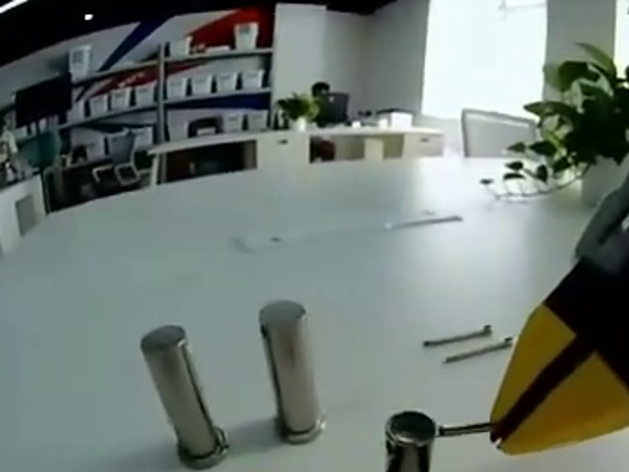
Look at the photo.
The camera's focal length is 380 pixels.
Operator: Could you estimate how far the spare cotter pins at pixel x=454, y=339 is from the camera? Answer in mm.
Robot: Depth: 228 mm.
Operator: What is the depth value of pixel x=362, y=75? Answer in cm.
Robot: 537.1 cm.
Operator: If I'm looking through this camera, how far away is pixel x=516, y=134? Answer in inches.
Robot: 62.1 in or so.
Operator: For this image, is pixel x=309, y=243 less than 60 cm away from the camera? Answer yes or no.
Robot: yes
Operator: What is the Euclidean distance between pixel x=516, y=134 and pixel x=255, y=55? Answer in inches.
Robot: It's about 165.7 in.
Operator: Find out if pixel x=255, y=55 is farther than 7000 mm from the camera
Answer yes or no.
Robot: no
